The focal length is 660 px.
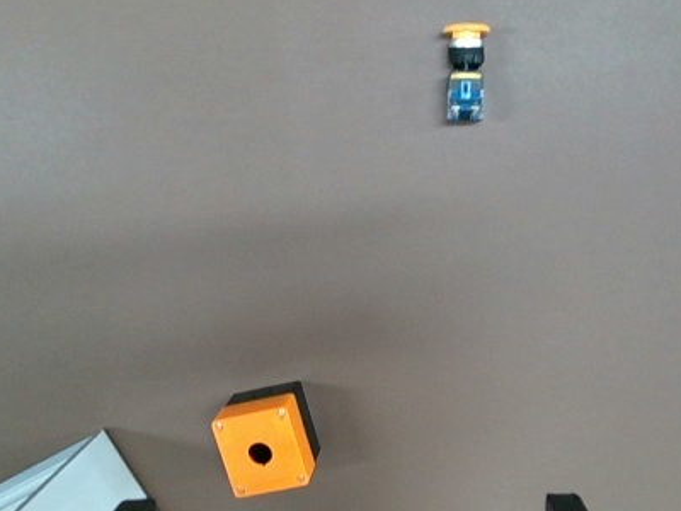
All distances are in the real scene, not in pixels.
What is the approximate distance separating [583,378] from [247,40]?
1.398 feet

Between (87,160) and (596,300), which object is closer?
(596,300)

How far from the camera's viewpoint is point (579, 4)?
1.736ft

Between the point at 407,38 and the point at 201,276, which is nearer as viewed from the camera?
the point at 407,38

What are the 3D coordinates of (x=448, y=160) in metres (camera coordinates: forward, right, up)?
(0.571, 0.095, 0.082)

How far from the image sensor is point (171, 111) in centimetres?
59.9

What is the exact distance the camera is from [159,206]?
61.8 cm

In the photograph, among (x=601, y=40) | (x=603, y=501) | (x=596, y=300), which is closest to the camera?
(x=601, y=40)

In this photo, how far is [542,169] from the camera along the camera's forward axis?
0.56 meters

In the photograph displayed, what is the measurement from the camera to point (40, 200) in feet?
2.08

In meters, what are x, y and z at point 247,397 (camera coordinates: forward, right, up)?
(0.632, -0.087, -0.135)

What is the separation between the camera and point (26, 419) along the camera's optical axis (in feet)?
2.24

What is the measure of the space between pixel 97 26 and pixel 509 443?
531 mm

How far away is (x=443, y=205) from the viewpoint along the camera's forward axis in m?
0.58

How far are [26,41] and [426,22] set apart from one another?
352 mm

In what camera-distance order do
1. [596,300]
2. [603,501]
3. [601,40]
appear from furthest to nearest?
[603,501]
[596,300]
[601,40]

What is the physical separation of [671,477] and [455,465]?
0.21 m

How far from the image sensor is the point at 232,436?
0.59m

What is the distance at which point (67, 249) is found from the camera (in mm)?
640

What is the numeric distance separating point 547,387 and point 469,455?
0.10 metres

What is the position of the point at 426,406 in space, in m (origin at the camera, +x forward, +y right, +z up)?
(0.619, 0.082, -0.143)

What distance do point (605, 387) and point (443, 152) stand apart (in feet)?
0.86

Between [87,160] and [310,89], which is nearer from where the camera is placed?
[310,89]
